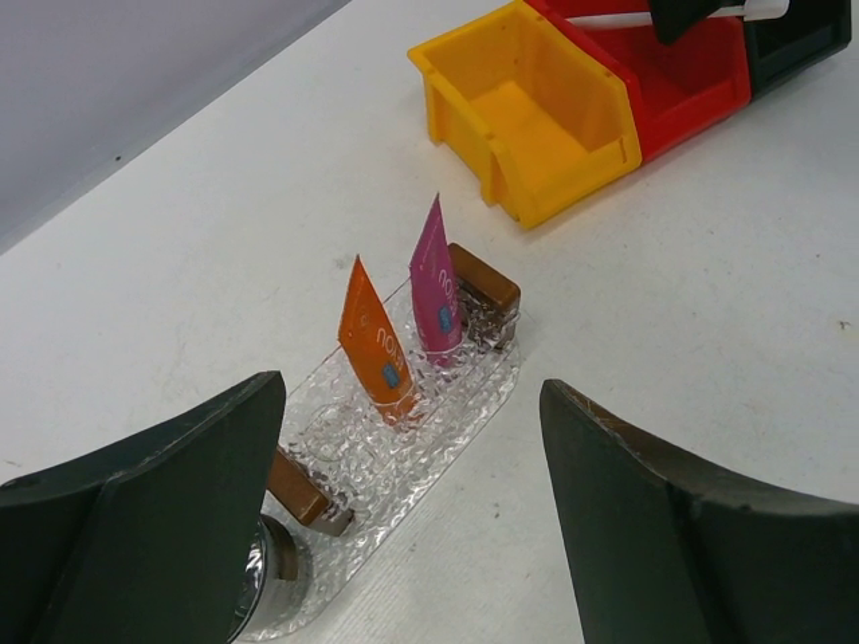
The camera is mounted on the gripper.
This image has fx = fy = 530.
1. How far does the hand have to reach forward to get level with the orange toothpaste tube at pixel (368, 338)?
around 3.2 inches
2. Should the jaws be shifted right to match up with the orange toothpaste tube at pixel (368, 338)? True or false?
false
